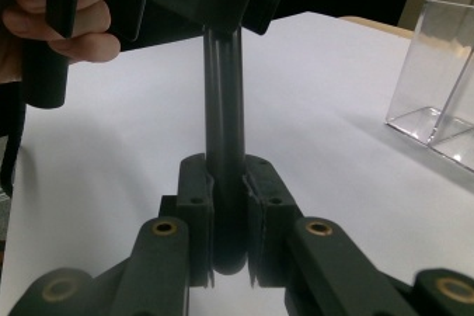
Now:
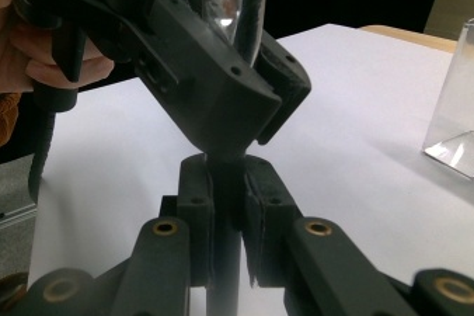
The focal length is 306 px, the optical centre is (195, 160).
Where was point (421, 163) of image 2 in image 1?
[384, 132]
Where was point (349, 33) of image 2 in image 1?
[328, 20]
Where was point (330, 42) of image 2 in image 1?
[309, 28]
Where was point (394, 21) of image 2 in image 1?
[369, 18]
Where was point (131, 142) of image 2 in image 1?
[112, 110]
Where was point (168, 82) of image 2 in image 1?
moved
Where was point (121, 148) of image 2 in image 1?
[102, 115]
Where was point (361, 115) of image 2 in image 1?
[333, 92]
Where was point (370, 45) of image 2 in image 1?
[345, 32]
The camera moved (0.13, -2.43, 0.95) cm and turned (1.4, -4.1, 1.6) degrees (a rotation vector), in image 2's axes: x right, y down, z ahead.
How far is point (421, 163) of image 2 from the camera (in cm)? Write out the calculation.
Same point in image 1: (384, 132)
Lens distortion: small
Corrected for the turn = (384, 132) rotated by (-1.4, 4.1, -1.6) degrees = (414, 133)
Disparity in y = 133 - 163 = -30 px
Pixels from centre = 133 - 160 = -27 px
Depth = (focal length * move down - pixels from centre * move ahead) / disparity = (306 * (-2.43) - (-27) * 0.95) / (-30) = (-743.58 - (-25.65)) / (-30) = -717.93 / (-30) = 23.9 cm
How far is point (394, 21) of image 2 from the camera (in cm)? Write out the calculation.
Same point in image 1: (369, 18)
Lens distortion: small
Corrected for the turn = (369, 18) rotated by (-1.4, 4.1, -1.6) degrees = (393, 16)
Disparity in y = 16 - 21 = -5 px, too small to triangulate
Depth: about 103.1 cm
